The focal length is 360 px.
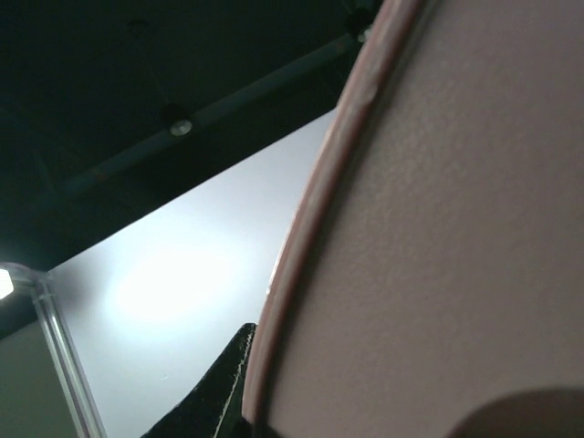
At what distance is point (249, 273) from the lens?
0.735m

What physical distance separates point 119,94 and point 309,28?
1375 millimetres

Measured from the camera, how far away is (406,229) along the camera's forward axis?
0.197 ft

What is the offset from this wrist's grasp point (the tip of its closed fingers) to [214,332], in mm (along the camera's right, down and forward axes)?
(-158, 192, 620)

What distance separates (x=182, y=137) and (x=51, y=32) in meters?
0.954

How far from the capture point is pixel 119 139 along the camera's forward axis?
2477 millimetres

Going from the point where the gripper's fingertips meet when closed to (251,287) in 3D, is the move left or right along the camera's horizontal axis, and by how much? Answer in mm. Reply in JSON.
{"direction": "left", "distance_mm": 86}

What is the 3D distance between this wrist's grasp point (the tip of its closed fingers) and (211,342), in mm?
673

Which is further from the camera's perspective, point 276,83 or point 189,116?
point 276,83

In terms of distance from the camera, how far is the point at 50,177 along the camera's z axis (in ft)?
8.003

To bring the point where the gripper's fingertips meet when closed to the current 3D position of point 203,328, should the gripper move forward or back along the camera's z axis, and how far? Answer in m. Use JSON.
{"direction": "forward", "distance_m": 0.624}

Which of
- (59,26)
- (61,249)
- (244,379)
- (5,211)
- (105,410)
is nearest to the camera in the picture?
(244,379)

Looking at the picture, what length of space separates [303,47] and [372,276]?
108.46 inches

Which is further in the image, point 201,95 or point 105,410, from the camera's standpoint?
point 201,95

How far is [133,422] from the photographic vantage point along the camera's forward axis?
2.250 ft

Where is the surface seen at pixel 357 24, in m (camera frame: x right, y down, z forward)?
(0.406, -1.251, 2.258)

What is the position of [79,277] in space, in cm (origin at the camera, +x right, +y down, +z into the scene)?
(-46.4, 12.5, 76.8)

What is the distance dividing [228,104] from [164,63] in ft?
1.611

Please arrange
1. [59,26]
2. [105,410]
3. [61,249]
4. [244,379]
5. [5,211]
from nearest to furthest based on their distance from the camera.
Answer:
[244,379] → [105,410] → [59,26] → [5,211] → [61,249]

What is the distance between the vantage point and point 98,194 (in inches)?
101.49

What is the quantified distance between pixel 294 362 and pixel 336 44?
9.175 ft

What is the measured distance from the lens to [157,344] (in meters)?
0.721

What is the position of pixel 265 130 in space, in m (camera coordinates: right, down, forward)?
(-0.214, -0.703, 2.777)

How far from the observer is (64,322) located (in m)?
0.746

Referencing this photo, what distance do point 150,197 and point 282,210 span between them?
2238 millimetres

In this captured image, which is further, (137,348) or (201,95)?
(201,95)

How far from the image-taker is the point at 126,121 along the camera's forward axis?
2.453 m
